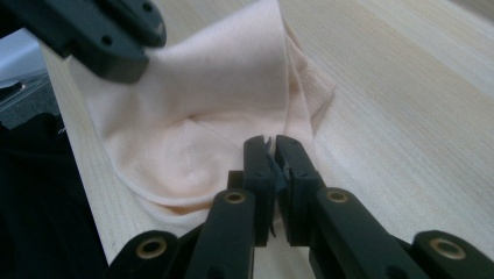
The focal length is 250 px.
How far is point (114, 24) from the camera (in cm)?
8.0
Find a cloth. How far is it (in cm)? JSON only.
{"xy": [231, 87], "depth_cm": 9.0}
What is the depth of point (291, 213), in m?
0.07
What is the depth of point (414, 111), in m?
0.12
